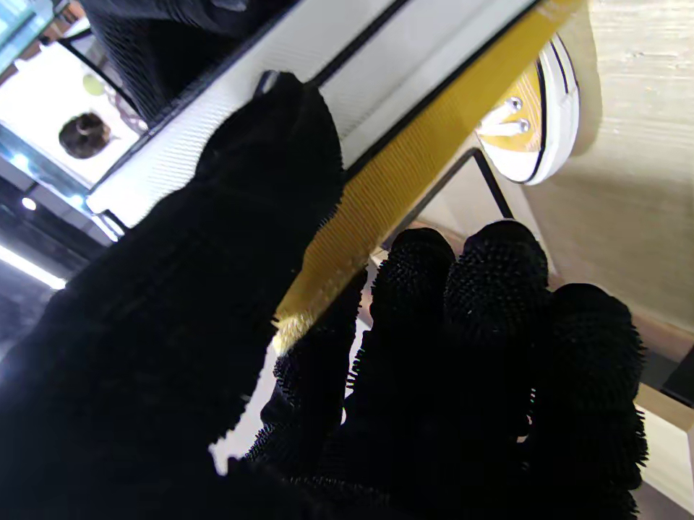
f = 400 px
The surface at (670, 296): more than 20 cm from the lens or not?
Yep
